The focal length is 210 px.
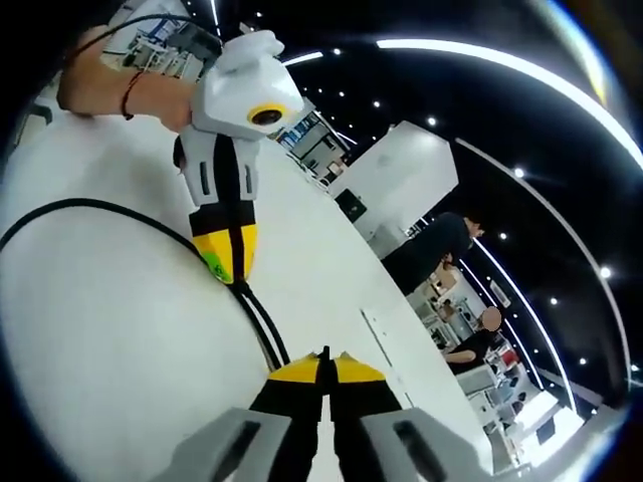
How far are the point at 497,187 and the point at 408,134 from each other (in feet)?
5.258

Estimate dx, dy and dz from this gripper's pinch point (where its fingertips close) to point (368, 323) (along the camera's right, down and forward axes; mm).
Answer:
(66, 66, 230)

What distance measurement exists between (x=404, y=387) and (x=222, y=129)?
402mm

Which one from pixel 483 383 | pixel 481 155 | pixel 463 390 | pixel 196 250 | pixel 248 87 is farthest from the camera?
pixel 481 155

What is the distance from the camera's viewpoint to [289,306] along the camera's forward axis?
0.223 metres

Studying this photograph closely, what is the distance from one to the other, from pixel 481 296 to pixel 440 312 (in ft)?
12.427

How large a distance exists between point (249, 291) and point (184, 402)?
0.109 meters

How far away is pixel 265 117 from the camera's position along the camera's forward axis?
120mm

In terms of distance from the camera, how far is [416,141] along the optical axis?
2.488m

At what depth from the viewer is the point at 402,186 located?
2452mm

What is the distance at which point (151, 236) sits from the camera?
12.9 centimetres

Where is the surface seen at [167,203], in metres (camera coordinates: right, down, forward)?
(-0.159, -0.053, 0.167)

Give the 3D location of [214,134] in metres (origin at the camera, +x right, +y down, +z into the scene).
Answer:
(-0.082, -0.091, 0.124)

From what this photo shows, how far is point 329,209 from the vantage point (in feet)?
3.020

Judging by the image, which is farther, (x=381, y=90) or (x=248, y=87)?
(x=381, y=90)

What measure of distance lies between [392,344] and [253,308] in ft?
0.993

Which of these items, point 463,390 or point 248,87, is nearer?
point 248,87

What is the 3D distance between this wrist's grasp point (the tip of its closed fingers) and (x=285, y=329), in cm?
8.2

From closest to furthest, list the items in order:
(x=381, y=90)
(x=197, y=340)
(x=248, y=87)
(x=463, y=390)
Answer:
(x=248, y=87) < (x=197, y=340) < (x=463, y=390) < (x=381, y=90)

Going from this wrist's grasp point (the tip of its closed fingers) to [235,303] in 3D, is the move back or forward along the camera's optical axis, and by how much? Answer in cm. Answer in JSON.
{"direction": "forward", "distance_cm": 3.8}

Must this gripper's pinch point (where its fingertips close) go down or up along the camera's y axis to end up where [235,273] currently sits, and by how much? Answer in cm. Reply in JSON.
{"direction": "up", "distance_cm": 4.0}

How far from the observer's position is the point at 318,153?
547.0 centimetres

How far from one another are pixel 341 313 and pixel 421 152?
2863mm

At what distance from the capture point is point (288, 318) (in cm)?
20.7

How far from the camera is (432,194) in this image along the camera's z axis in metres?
2.760

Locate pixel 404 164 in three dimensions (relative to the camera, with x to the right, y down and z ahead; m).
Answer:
(1.066, -1.223, 2.495)

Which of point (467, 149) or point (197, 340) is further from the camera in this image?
point (467, 149)
